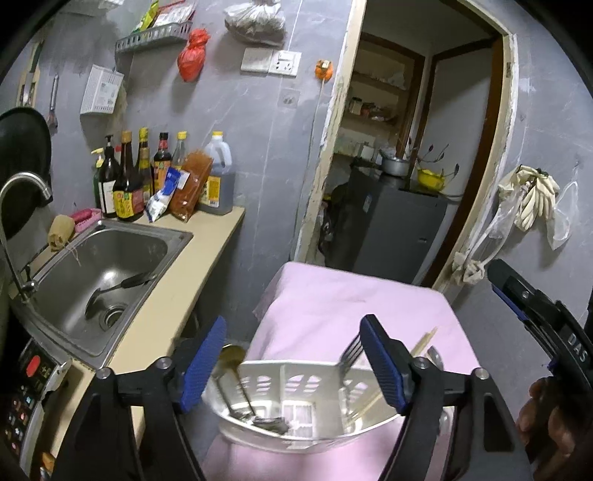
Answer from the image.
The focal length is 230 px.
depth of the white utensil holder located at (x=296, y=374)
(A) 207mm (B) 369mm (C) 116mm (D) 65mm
(A) 207mm
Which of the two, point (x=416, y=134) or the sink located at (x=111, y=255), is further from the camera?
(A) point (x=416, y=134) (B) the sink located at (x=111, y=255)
(A) point (x=416, y=134)
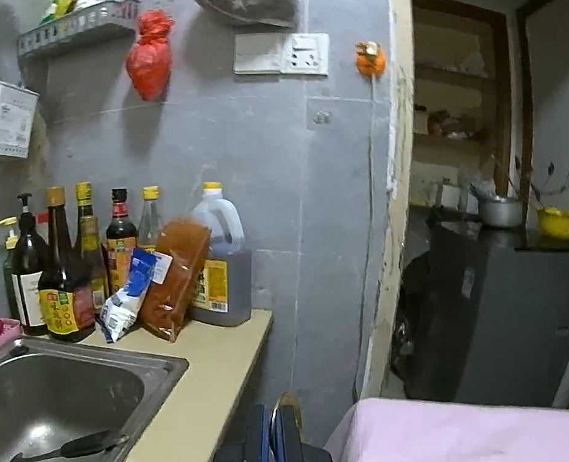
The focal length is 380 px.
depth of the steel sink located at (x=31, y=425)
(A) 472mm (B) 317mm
(A) 472mm
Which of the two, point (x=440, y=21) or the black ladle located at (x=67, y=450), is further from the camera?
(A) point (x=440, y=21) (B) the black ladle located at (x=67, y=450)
(A) point (x=440, y=21)
